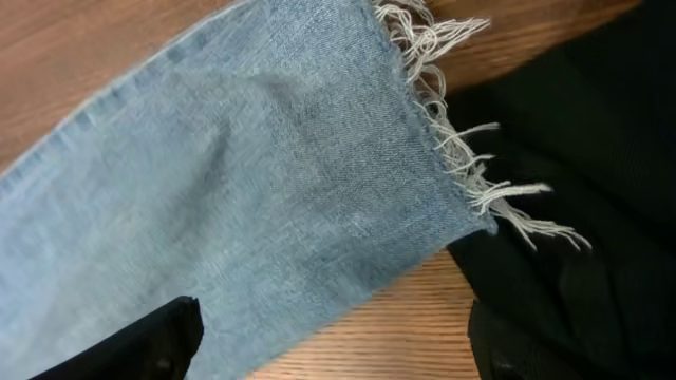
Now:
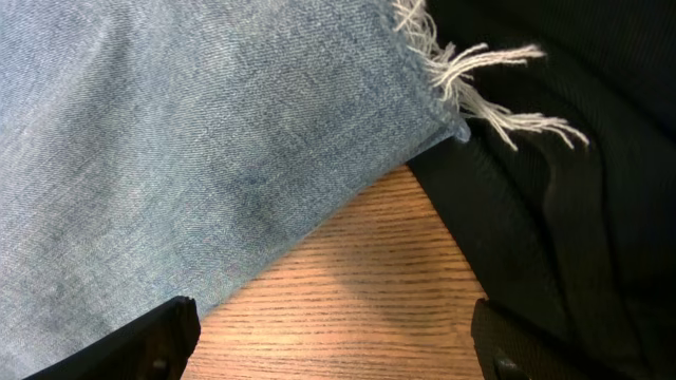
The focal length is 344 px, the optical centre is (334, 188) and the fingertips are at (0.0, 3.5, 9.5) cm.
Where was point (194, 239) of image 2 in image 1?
[271, 300]
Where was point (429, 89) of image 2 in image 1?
[468, 207]
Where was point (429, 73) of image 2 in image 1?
[468, 197]
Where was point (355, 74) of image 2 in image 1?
[412, 192]
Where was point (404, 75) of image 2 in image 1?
[449, 195]
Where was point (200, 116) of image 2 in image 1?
[287, 210]
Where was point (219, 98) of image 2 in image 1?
[305, 200]
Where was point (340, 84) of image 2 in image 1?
[400, 198]
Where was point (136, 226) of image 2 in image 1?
[217, 284]
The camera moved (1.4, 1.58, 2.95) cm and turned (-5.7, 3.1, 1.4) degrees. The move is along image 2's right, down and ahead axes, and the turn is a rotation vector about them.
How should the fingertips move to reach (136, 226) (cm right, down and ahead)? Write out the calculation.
Same point in image 1: (217, 284)
Lens distortion: small
With the camera's turn undone = (217, 284) rotated by (5.7, -3.1, -1.4) degrees = (201, 253)
Parallax in x = 201 - 136 = 65 px
Pixels from centre = 201 - 334 = -133 px
Depth = (focal length * move right - pixels from centre * move ahead) / parallax = (344 * 1.4 - (-133) * 2.95) / 65 = (481.6 - (-392.35)) / 65 = 873.95 / 65 = 13.4 cm
Right of the camera = (x - centre x) * depth / focal length = (136 - 334) * 13.4 / 344 = -7.7 cm
Down from the camera = (y - centre y) * depth / focal length = (226 - 188) * 13.4 / 344 = 1.5 cm
From the fingertips = (right, down, depth) - fingertips = (-7.7, 1.5, 13.4) - (0.0, 3.5, 9.5) = (-7.7, -2.0, 3.9) cm
Between the fingers? no
